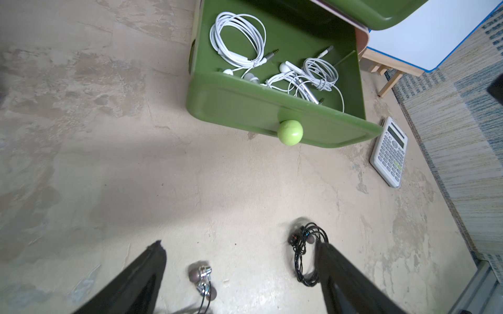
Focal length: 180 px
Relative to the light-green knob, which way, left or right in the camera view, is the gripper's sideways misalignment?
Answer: left
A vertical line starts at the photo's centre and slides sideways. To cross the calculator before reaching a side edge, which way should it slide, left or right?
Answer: right
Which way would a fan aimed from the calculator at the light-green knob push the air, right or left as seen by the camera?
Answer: left
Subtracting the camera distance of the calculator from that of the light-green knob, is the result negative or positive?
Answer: negative
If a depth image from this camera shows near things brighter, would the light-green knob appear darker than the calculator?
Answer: no
